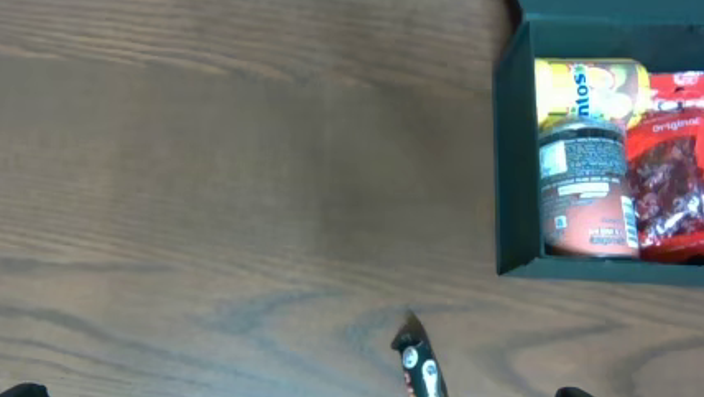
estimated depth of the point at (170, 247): 433 millimeters
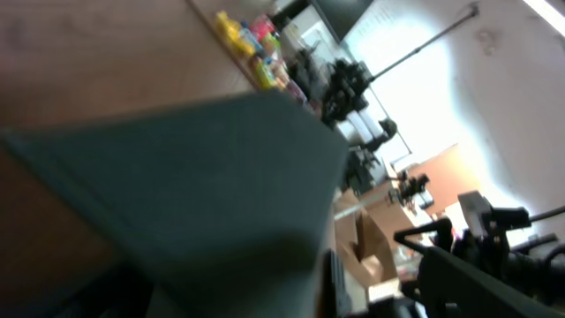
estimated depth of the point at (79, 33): 418 millimeters
